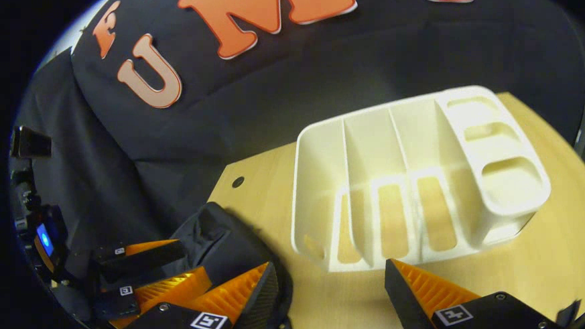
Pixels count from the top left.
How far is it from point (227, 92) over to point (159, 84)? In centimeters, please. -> 26.6
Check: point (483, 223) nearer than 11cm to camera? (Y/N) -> N
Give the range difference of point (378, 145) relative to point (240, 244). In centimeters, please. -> -6.6
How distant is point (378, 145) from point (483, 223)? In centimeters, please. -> 23.8
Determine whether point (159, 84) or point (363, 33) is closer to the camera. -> point (363, 33)
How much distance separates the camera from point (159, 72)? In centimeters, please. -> 54.1
